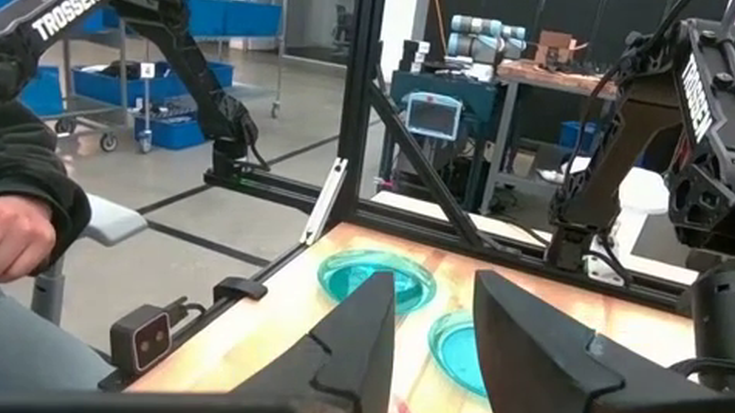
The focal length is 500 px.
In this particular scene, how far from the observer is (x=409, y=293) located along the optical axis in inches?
24.95

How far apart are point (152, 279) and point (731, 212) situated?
211.4 centimetres

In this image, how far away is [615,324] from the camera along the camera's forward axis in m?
0.626

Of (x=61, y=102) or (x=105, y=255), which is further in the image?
(x=61, y=102)

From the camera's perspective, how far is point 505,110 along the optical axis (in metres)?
2.685

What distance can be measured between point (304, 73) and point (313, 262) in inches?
207.96

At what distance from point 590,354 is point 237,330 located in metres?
0.505

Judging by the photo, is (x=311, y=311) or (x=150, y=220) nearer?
(x=311, y=311)

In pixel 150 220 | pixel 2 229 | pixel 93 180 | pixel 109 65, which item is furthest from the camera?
pixel 109 65

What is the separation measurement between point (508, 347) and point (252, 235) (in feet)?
8.207

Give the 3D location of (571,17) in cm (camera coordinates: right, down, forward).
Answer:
(162.0, -149.7, 388.1)

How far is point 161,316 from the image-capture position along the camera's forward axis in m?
0.454

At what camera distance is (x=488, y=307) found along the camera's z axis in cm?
9.2

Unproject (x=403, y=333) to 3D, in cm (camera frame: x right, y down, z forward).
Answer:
(4.0, 14.2, 55.9)

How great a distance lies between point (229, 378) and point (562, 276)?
484 millimetres

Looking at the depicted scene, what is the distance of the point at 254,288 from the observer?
1.949ft

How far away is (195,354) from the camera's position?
484 mm

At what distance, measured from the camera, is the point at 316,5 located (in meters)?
5.270

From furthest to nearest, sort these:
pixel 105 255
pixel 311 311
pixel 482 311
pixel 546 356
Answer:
pixel 105 255 > pixel 311 311 > pixel 482 311 > pixel 546 356

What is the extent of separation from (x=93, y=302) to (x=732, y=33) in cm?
203.6

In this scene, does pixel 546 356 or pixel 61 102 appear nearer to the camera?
pixel 546 356

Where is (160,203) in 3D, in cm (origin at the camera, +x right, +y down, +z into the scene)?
(-111.4, -1.7, 271.6)

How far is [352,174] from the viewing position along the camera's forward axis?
795 millimetres
